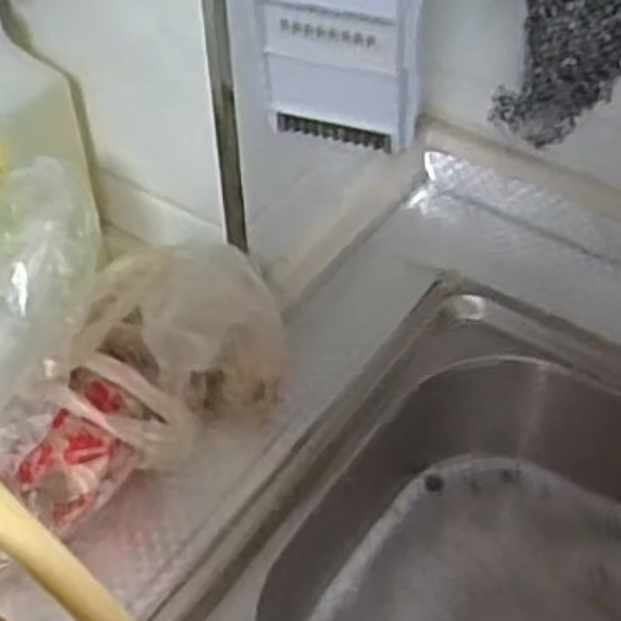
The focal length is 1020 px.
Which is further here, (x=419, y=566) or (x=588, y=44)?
(x=419, y=566)

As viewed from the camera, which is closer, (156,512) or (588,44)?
(588,44)

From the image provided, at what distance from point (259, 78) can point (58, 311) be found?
0.624 feet

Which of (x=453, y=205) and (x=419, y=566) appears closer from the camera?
(x=419, y=566)

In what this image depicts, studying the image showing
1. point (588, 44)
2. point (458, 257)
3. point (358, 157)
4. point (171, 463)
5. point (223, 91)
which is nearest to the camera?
point (588, 44)

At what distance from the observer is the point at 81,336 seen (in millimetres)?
606

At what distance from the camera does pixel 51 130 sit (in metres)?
0.69

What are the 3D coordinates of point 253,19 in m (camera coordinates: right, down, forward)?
(-0.034, -0.173, 0.600)

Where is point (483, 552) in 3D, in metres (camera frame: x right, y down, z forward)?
(0.132, 0.185, 0.793)

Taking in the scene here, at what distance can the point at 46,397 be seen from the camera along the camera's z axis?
602 mm

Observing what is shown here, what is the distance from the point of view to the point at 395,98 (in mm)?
605

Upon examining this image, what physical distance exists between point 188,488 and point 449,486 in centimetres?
23.8

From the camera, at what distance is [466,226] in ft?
2.90

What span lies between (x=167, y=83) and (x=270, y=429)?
0.25m

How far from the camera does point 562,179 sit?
0.83 m

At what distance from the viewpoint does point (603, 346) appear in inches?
30.04

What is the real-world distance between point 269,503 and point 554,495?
26.9 cm

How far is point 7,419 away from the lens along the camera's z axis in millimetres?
593

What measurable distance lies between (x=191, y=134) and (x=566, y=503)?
419 millimetres

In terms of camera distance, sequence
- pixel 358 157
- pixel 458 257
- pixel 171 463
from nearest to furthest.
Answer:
1. pixel 171 463
2. pixel 358 157
3. pixel 458 257

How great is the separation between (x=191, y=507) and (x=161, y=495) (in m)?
0.03

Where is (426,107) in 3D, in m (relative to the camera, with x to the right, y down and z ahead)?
(0.099, -0.175, 0.873)

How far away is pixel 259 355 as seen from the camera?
70.0 centimetres
